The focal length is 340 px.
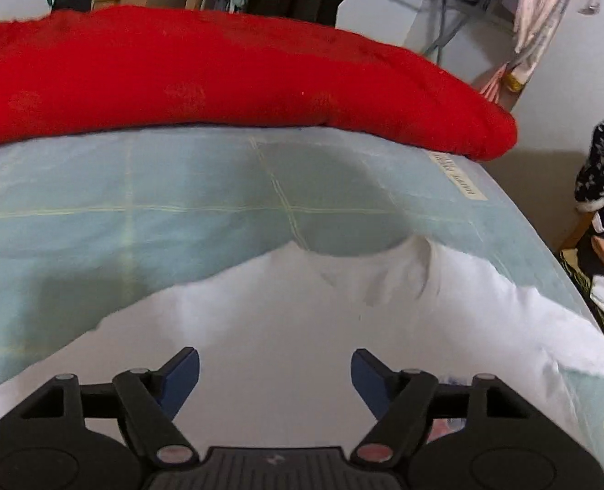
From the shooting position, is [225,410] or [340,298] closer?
[225,410]

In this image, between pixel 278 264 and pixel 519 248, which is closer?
pixel 278 264

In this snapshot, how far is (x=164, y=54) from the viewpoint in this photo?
35.1 centimetres

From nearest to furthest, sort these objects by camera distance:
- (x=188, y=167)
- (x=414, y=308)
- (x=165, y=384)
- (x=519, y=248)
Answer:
(x=165, y=384) → (x=414, y=308) → (x=188, y=167) → (x=519, y=248)

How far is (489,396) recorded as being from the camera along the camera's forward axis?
81 mm

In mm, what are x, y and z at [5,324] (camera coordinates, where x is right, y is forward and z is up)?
(-210, 168, -52)

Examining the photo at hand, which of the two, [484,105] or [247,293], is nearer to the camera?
[247,293]

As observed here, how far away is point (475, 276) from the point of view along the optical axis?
0.362 m

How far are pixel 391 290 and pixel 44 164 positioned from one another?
386 mm

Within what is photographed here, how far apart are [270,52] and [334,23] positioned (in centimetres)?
152.7

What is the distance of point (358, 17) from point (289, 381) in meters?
2.426

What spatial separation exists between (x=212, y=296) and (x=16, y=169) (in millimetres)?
281

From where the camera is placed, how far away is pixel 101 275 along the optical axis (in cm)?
22.7

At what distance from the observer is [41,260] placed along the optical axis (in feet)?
0.704

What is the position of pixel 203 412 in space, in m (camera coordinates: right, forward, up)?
(-0.057, 0.176, -0.098)

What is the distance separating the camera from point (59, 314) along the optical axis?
0.629 ft

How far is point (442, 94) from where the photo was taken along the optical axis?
1.987 ft

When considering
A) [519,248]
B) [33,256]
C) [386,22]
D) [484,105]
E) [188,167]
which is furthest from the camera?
[386,22]

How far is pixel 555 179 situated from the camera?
4.190 ft

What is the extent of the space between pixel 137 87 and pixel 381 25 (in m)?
2.327

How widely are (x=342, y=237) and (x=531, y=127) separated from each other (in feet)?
5.446

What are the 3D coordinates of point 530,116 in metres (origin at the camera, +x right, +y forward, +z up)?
(1.184, 1.370, 0.680)

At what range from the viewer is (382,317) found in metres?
0.274
